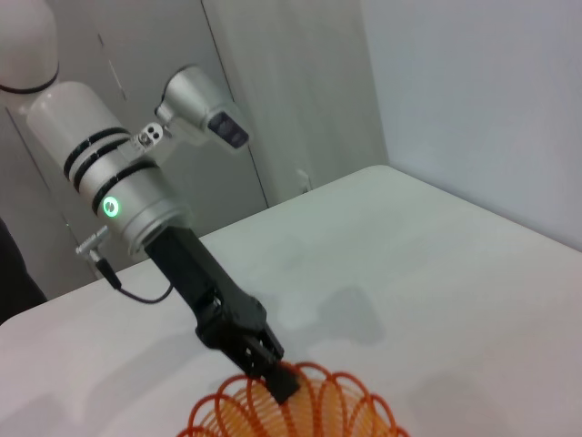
> Along the optical axis, what's the offset from point (x=543, y=421) to point (x=275, y=103)?
A. 22.1 in
B. 85.0 in
C. 43.4 in
C. 43.4 in
> Which lies at the greater depth: point (x=467, y=360) or point (x=263, y=298)?
A. point (x=263, y=298)
B. point (x=467, y=360)
A. point (x=263, y=298)
> need distance point (x=263, y=298) to point (x=127, y=420)
A. 7.6 in
B. 29.7 in
C. 58.9 in
D. 15.0 in
A. 7.6 in
> Distance of point (x=446, y=301) from camera < 10 in?
A. No
B. Yes
A. No
